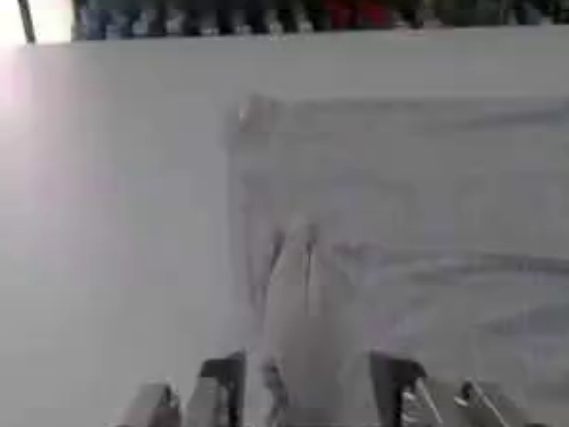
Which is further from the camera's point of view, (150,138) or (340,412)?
(150,138)

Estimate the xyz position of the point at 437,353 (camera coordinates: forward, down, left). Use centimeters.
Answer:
(27.7, 6.1, -6.7)

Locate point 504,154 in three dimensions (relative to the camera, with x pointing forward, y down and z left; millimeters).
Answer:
(443, -41, -153)

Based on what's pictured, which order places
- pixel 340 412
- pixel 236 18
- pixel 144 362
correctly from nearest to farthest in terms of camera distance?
pixel 340 412 → pixel 144 362 → pixel 236 18

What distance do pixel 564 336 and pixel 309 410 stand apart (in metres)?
0.125

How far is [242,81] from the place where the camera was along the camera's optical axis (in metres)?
0.559

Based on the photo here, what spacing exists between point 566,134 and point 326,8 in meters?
1.074

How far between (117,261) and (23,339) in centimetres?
6.8

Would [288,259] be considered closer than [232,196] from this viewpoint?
Yes

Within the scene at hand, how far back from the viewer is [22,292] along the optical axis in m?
0.317

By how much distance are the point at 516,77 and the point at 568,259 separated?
0.922ft

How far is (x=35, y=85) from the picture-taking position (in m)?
0.555

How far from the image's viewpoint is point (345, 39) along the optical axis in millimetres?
654

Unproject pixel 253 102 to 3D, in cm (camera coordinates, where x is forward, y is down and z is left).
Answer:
(51.6, -9.1, 2.5)

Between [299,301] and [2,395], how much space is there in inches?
5.32

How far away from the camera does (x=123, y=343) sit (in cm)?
28.7

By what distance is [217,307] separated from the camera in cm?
30.8

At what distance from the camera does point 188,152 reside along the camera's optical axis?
44.7 cm

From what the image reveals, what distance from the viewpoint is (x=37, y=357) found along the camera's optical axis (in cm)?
28.0

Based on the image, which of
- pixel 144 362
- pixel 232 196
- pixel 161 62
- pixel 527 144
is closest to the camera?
pixel 144 362

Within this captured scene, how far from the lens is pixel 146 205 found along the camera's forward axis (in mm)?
386

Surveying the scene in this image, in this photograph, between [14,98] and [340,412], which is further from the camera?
[14,98]

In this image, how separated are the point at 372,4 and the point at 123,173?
1156 millimetres
